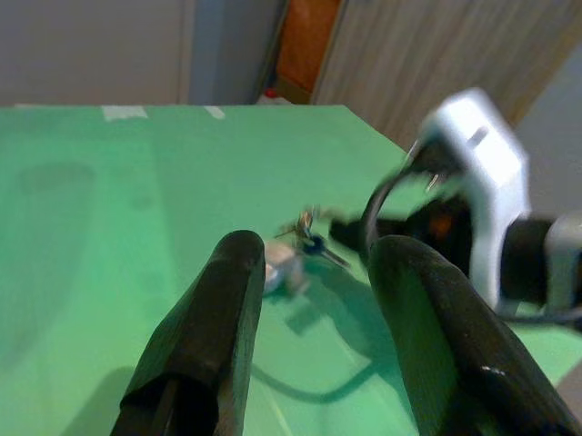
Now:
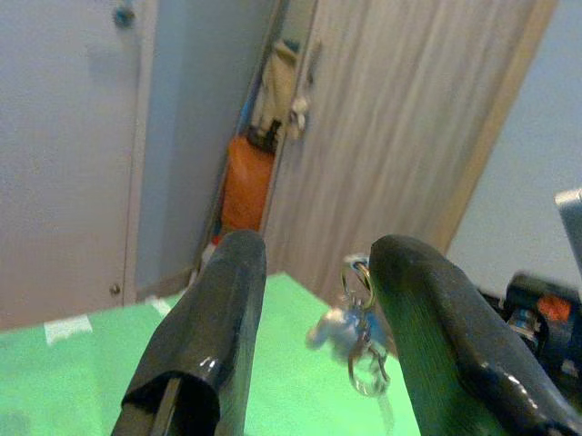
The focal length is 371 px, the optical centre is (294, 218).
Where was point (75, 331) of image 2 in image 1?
[132, 115]
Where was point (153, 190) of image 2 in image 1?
[206, 21]
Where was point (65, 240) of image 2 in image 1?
[119, 66]
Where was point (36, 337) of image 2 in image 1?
[95, 114]
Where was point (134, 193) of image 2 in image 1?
[186, 21]
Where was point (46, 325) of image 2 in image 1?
[104, 107]
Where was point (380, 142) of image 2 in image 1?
out of view
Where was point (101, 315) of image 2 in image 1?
[156, 108]
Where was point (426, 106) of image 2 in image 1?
out of view
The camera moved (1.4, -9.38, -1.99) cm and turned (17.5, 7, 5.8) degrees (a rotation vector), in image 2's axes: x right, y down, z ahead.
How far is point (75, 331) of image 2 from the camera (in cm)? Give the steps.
Match in image 1: (132, 115)
Lens distortion: small
With the camera's turn undone = (132, 115) rotated by (-17.5, -7, -5.8) degrees = (76, 248)
Shift in y = 248 − 331 = -83 px
Pixels from centre = 248 − 218 = 30 px
Depth = (focal length × move down − pixels from centre × move ahead) / shift = (371 × (-9.38) − 30 × (-1.99)) / (-83) = (-3479.98 − (-59.7)) / (-83) = -3420.28 / (-83) = 41.2 cm
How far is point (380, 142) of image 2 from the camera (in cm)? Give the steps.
Match in image 1: out of view, so can't triangulate
Depth by eye ≈ 89.0 cm
